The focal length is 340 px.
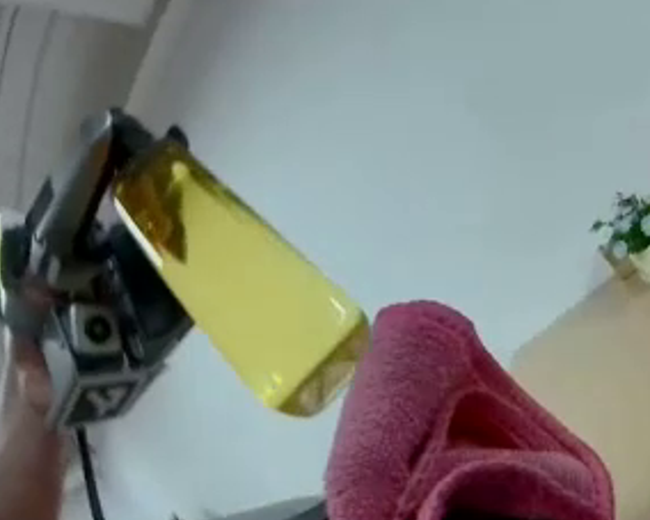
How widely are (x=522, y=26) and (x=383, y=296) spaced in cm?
87.8

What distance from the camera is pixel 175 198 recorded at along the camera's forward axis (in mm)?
142

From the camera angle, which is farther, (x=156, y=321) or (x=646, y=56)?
(x=646, y=56)

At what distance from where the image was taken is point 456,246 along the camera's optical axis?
0.945m

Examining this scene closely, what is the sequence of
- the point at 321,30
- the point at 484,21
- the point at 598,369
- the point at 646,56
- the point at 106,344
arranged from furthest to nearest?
1. the point at 321,30
2. the point at 484,21
3. the point at 646,56
4. the point at 598,369
5. the point at 106,344

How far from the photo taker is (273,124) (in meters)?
1.227

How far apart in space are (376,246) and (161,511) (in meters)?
3.466

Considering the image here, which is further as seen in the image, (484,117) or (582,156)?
(484,117)

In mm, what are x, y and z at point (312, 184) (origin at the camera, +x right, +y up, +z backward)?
(-44, 254, -1178)

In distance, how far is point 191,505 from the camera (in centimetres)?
226.5

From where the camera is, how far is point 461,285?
3.115 feet

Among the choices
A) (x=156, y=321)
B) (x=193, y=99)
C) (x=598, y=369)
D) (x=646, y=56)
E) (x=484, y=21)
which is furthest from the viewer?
(x=193, y=99)

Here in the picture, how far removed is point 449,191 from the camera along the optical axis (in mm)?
936

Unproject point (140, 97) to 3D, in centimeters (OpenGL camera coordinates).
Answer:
(-87.0, 78.2, -155.0)

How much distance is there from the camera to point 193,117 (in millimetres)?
1445

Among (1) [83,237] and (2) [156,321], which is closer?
(1) [83,237]

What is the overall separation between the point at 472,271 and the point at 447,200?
214mm

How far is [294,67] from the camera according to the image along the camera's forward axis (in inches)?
45.26

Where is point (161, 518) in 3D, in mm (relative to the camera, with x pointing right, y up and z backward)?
(-1783, -2526, -2807)

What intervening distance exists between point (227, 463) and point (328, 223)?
1.580 meters

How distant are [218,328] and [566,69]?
1017 mm

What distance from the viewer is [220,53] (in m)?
1.315

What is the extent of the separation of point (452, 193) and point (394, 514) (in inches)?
37.90
